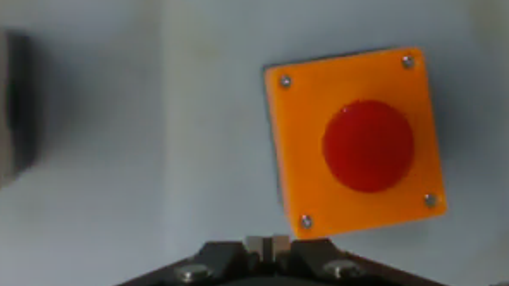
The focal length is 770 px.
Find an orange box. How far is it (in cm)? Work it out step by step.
Position in the image: (358, 164)
Opposite edges: (342, 57), (368, 227)
Span in pixels = √((368 - 342)² + (227 - 57)²) = 172 px
True span ≈ 7.1 cm
Depth = focal length × true span / span in pixels = 770 × 7.1 / 172 = 31.8 cm
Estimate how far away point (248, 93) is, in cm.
38.6
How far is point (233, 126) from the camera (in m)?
0.385
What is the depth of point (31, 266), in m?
0.372
